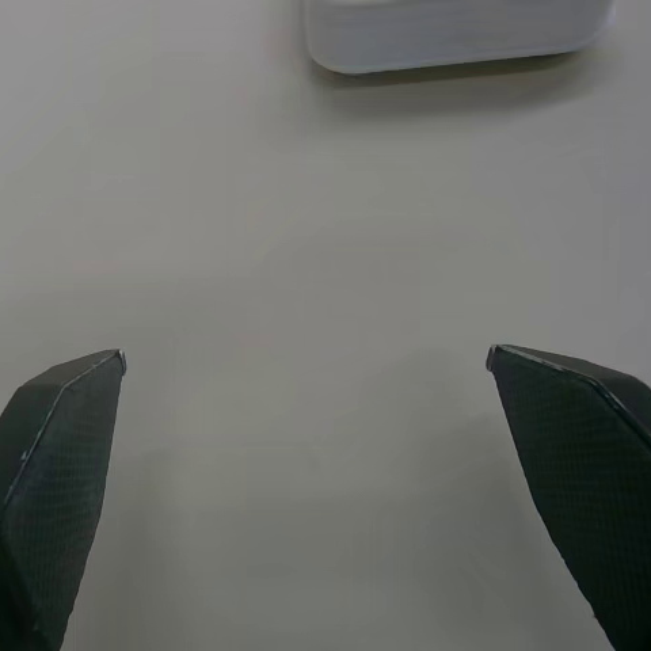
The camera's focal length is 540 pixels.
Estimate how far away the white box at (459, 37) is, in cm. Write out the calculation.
Actual span ≈ 7.7 cm
Edges: (305, 37), (594, 37)
Apparent span = 594 − 305 = 289 px
Depth = focal length × actual span / apparent span = 540 × 7.7 / 289 = 14.4 cm
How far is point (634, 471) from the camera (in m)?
0.06
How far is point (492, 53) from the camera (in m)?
0.15
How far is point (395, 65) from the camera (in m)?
0.15
